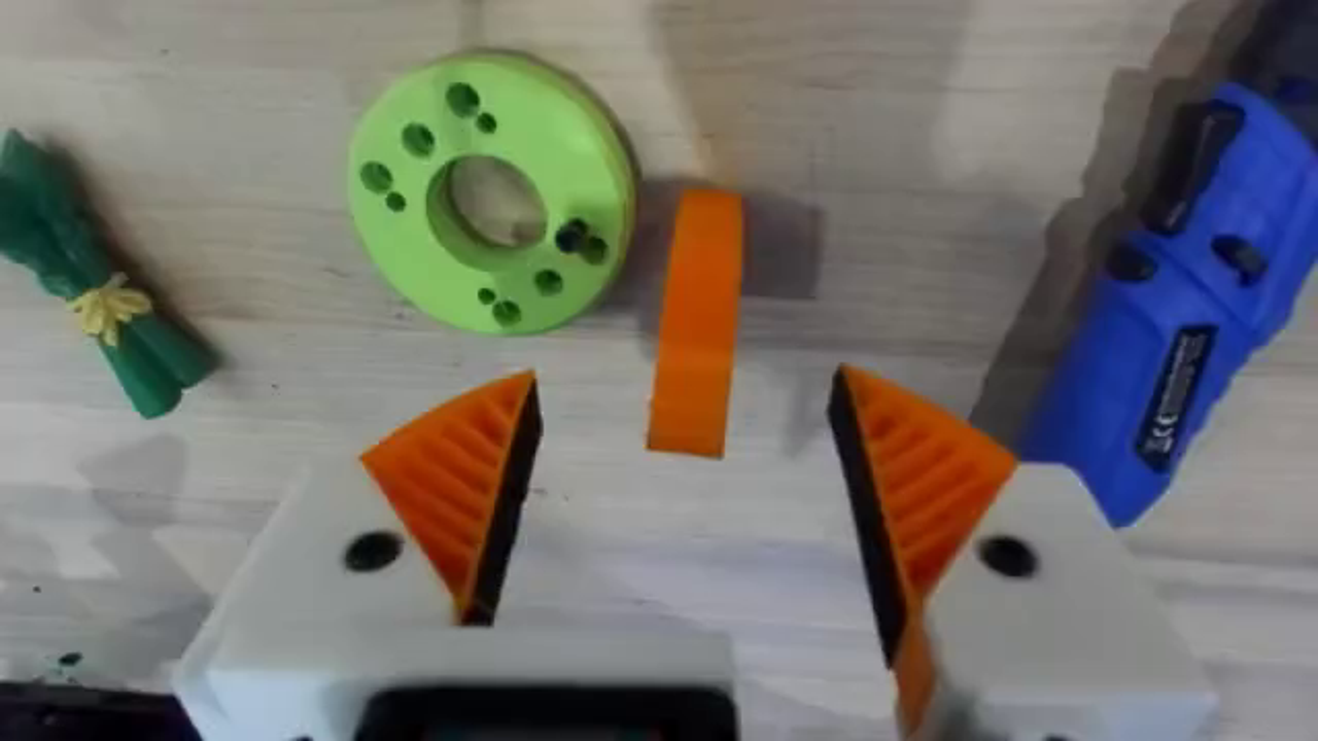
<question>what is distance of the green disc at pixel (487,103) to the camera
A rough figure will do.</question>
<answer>22 cm</answer>
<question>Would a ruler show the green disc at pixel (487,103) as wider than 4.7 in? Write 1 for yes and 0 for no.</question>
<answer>0</answer>
